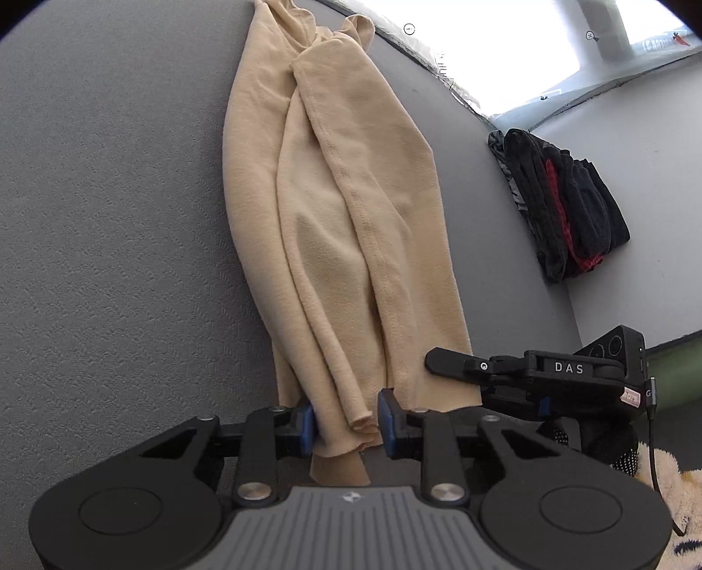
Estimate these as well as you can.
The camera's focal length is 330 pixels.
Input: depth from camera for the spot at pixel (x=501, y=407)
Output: ~21.0 centimetres
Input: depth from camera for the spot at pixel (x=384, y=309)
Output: ~17.3 centimetres
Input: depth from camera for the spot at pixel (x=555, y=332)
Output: ~53.5 centimetres
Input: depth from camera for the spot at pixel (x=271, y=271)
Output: ~14.3 centimetres
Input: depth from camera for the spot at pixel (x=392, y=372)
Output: ~16.8 centimetres
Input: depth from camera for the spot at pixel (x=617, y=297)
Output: ~61.5 centimetres
